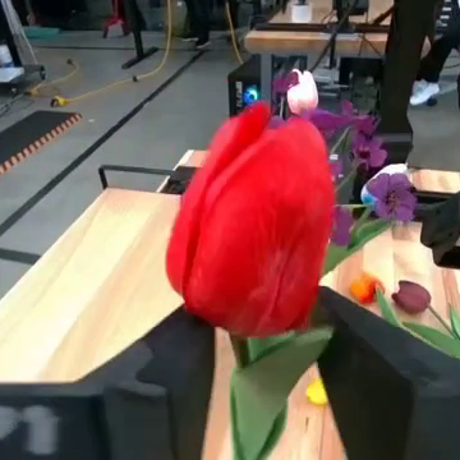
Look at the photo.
1. What left-right shift would put the TCP in line with the red tulip seen at 252,230 in inches?
Left 0.2 inches
2. distance camera the red tulip seen at 252,230
1) 4.6 inches
2) 3.1 inches
2
